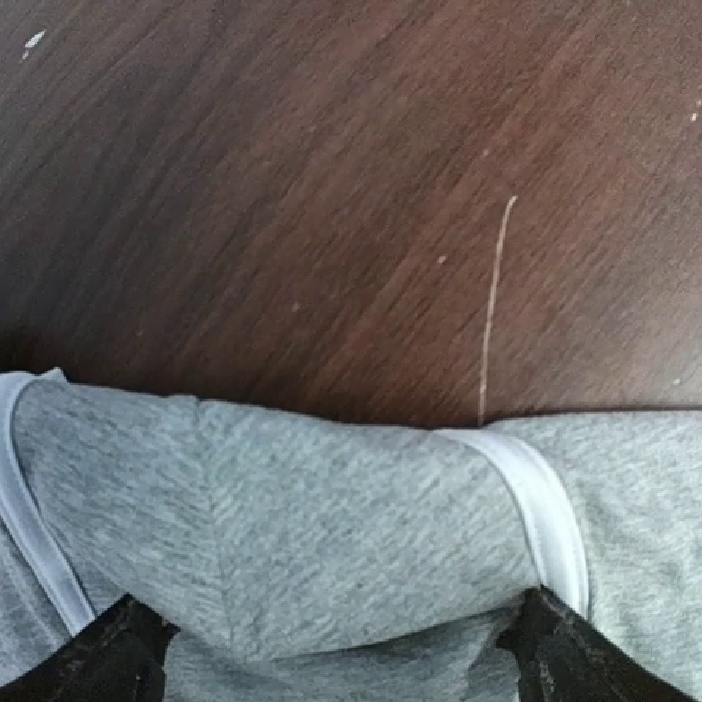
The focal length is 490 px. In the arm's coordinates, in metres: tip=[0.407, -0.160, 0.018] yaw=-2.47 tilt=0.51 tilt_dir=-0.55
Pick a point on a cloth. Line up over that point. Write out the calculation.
Cloth: pixel (328, 562)
Spot straight below the gripper: (341, 621)
Gap right in the picture ~ -0.002 m
Gap up in the picture ~ 0.017 m
Picture right, in the arm's axes = (cos(yaw), sin(yaw)) = (cos(-2.47), sin(-2.47)) = (-0.783, -0.622)
Picture up, in the arm's axes = (-sin(yaw), cos(yaw)) = (0.622, -0.783)
Move = gap right * picture right + gap up * picture up = -0.002 * (-0.783, -0.622) + 0.017 * (0.622, -0.783) = (0.012, -0.012) m
New position = tip + move = (0.407, -0.160) + (0.012, -0.012) = (0.419, -0.172) m
Length of the move = sqrt(0.012**2 + (-0.012)**2) = 0.017 m
Lined up to begin with (within 0.02 m)? 0.017 < 0.02, so yes
